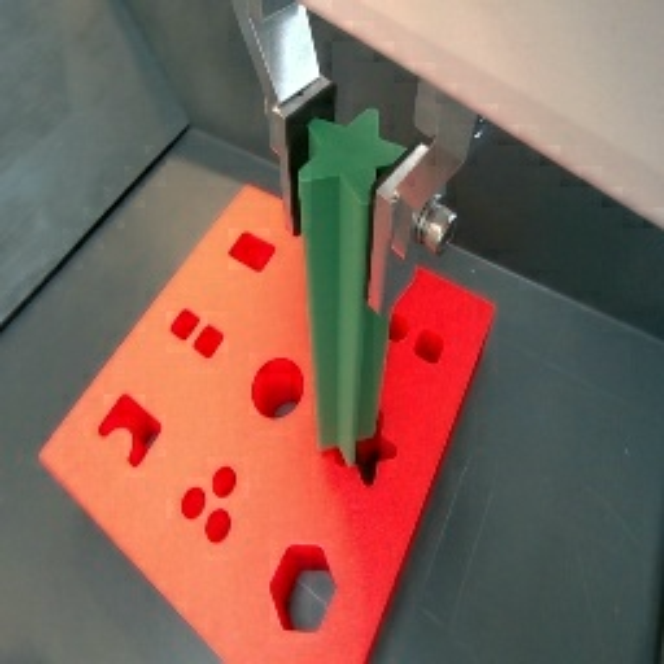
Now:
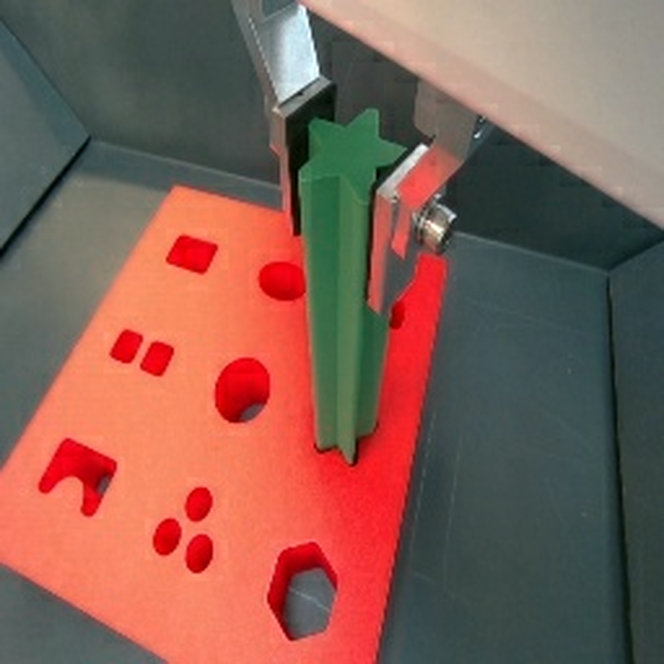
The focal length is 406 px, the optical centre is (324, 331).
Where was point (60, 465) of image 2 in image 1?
[117, 416]
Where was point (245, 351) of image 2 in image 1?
[285, 352]
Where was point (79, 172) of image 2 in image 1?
[175, 156]
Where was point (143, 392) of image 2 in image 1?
[192, 369]
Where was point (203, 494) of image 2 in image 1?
[229, 474]
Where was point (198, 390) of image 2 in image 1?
[239, 378]
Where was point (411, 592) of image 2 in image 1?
[412, 623]
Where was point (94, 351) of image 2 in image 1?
[157, 323]
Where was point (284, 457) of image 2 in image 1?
[305, 459]
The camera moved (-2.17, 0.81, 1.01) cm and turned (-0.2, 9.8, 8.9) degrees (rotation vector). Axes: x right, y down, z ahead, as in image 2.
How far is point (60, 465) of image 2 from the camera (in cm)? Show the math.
Same point in image 1: (117, 416)
Lens distortion: small, but non-square pixels can throw off triangulation
Depth by eye ≈ 24.8 cm
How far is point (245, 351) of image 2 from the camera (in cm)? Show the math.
Same point in image 1: (285, 352)
Lens distortion: small
With the camera's turn undone = (285, 352) rotated by (0.2, -9.8, -8.9) degrees = (217, 363)
Disparity in x = 217 − 245 = -28 px
Pixels from centre = 217 − 324 = -107 px
Depth = (focal length × move right − pixels from centre × move ahead) / disparity = (406 × (-2.17) − (-107) × 1.01) / (-28) = (-881.02 − (-108.07)) / (-28) = -772.95 / (-28) = 27.6 cm
